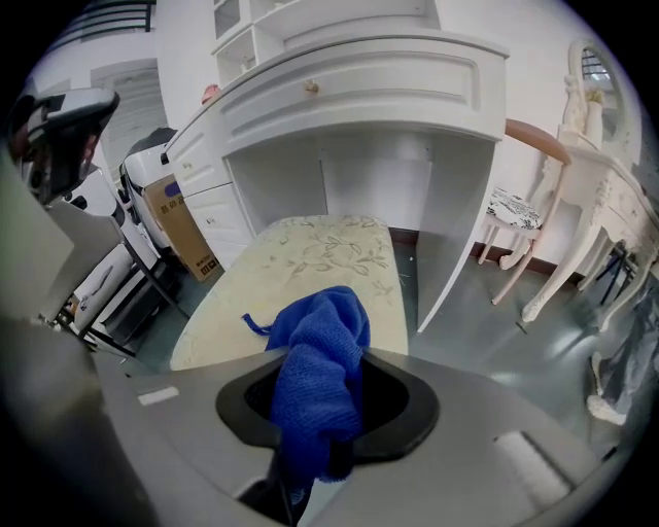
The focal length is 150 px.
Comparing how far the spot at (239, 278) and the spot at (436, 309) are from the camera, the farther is the spot at (436, 309).
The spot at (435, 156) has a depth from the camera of 52.1 centimetres.
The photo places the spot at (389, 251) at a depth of 20.5 centimetres.
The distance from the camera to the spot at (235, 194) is 39.5 centimetres.
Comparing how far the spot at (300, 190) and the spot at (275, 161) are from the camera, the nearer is the spot at (275, 161).
